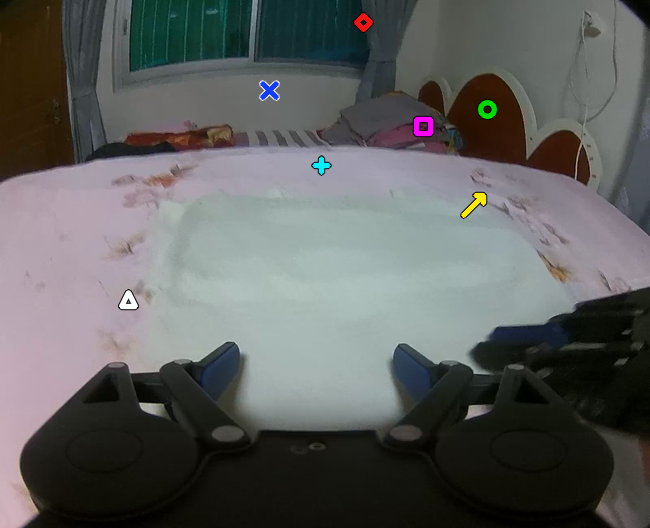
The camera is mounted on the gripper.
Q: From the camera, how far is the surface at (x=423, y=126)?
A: 126.5 cm
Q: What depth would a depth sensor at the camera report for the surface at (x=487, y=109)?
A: 116.4 cm
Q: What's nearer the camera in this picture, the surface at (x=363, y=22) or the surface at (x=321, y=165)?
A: The surface at (x=321, y=165)
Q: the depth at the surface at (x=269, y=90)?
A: 154.9 cm
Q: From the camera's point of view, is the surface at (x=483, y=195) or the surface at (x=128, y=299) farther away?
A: The surface at (x=483, y=195)
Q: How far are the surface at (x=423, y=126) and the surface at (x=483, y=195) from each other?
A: 103.8 cm
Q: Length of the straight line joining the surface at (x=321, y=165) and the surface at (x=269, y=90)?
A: 150.0 cm
